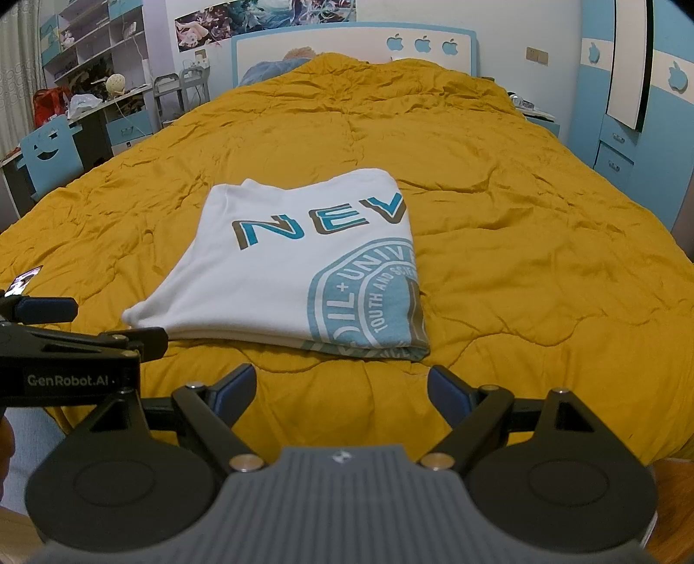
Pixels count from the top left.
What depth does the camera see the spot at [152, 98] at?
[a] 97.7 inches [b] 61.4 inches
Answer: b
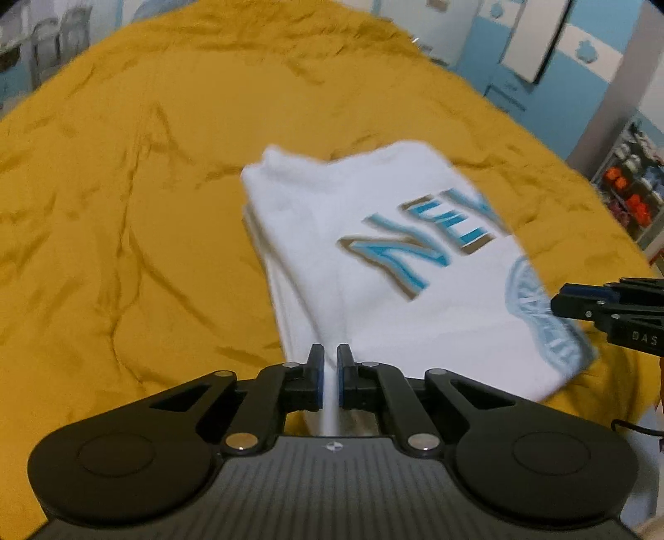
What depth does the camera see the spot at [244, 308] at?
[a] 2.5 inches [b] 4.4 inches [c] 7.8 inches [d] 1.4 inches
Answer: c
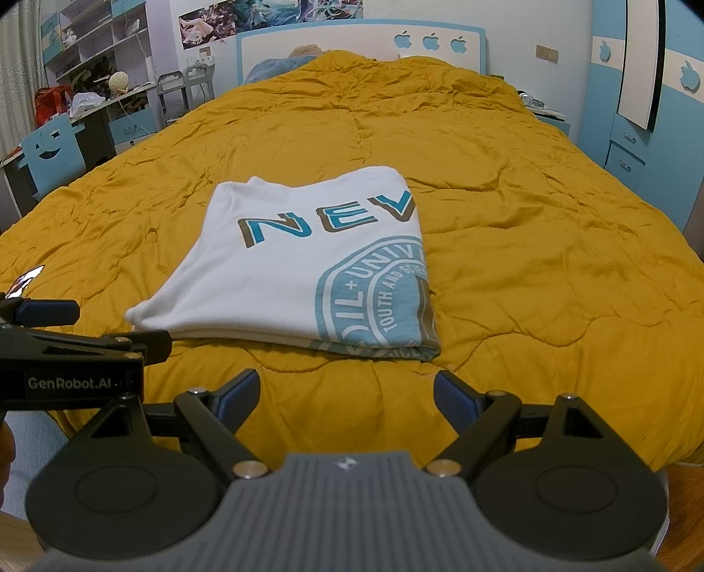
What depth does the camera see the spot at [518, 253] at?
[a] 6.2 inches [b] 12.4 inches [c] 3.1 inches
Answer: b
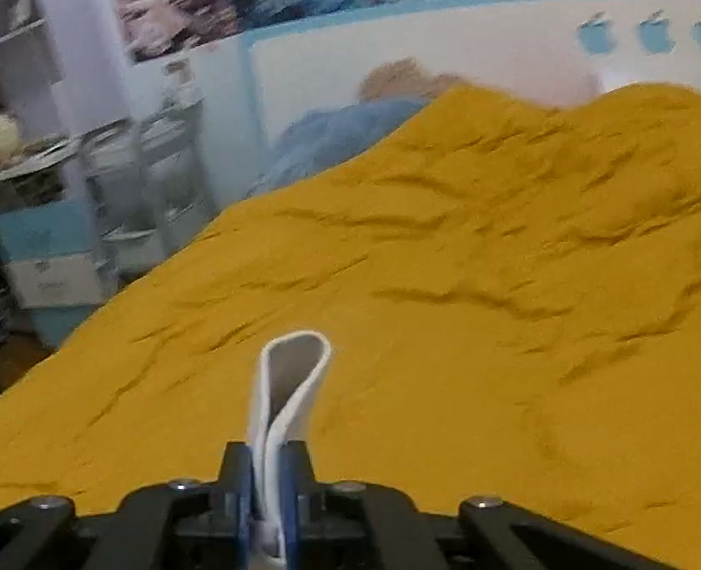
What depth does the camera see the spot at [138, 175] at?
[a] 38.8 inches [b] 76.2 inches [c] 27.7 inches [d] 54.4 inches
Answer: b
